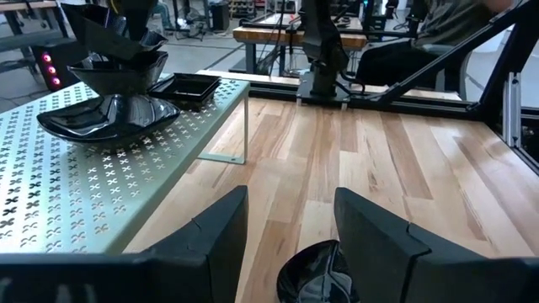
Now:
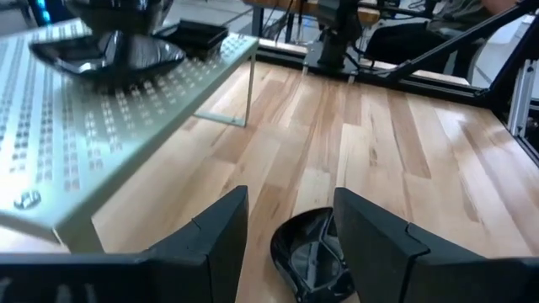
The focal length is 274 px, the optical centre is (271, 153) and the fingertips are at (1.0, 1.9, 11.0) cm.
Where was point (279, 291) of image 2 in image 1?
out of view
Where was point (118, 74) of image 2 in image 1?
[118, 137]
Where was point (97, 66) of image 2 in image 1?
[100, 130]
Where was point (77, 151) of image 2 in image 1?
[83, 216]
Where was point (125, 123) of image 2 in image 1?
[127, 182]
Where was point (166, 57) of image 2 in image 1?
[161, 115]
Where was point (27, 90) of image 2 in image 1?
[36, 157]
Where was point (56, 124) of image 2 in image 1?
[63, 190]
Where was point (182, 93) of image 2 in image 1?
[179, 145]
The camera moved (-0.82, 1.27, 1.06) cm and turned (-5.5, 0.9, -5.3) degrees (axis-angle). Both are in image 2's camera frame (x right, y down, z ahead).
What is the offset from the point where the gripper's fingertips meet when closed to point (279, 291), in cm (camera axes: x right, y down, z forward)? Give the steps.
Same point in image 1: out of view, so can't triangulate
Depth ≈ 23.8 cm
Right of the camera = (x - centre x) * depth / focal length = (279 - 271) * 23.8 / 274 = 0.7 cm
Down from the camera = (y - centre y) * depth / focal length = (291 - 153) * 23.8 / 274 = 12.0 cm
Offset = (right, down, depth) - fingertips = (0.7, 12.0, 23.8) - (1.0, 1.9, 11.0) = (-0.3, 10.1, 12.8) cm
Between the fingers? no
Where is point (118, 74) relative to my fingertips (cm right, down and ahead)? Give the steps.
Same point in image 1: (118, 137)
Lens distortion: small
Corrected for the turn = (118, 137) rotated by (5.5, -0.9, 5.3) degrees = (114, 95)
Shift in y = 95 - 74 = 21 px
Pixels from centre = 95 - 153 = -58 px
Depth = (focal length * move down - pixels from centre * move ahead) / shift = (274 * 1.27 - (-58) * 1.06) / 21 = (347.98 - (-61.48)) / 21 = 409.46 / 21 = 19.5 cm
Right of the camera = (x - centre x) * depth / focal length = (118 - 271) * 19.5 / 274 = -10.9 cm
Down from the camera = (y - centre y) * depth / focal length = (74 - 153) * 19.5 / 274 = -5.6 cm
Offset = (right, down, depth) - fingertips = (-10.9, -5.6, 19.5) - (1.0, 1.9, 11.0) = (-11.9, -7.5, 8.5) cm
Between the fingers? no
